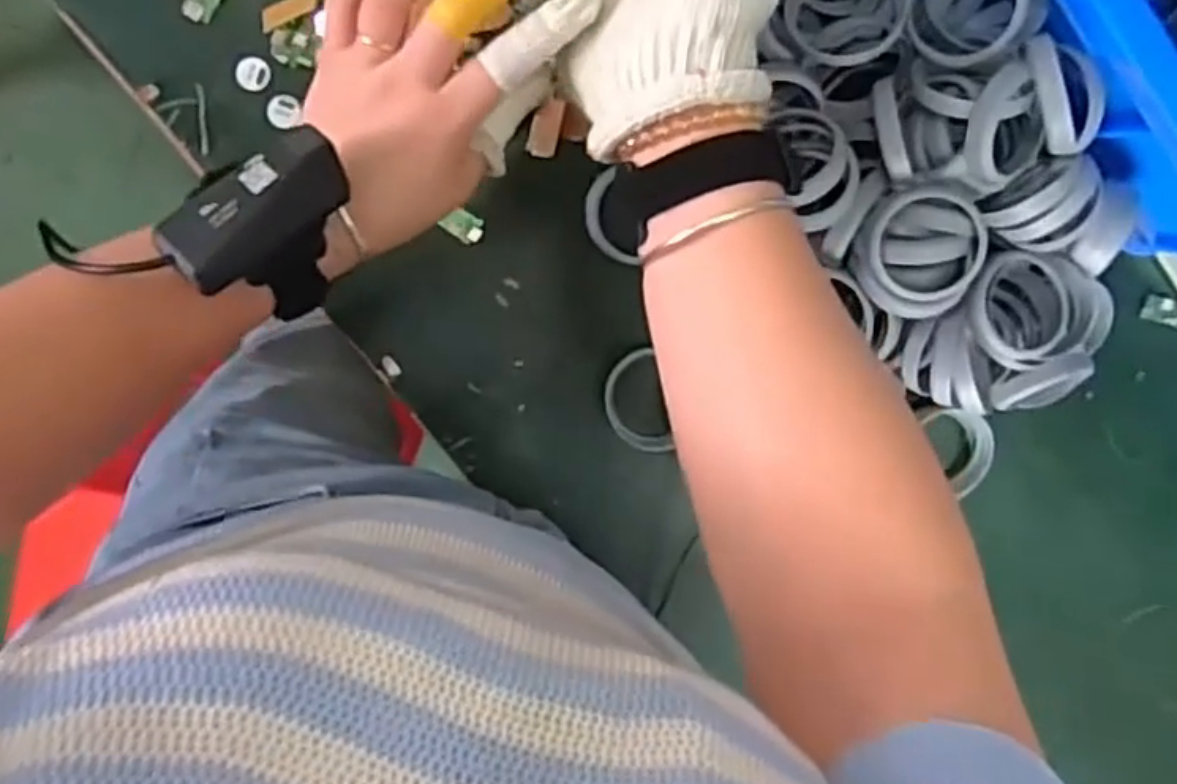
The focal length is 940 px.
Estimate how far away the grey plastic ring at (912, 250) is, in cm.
47.8
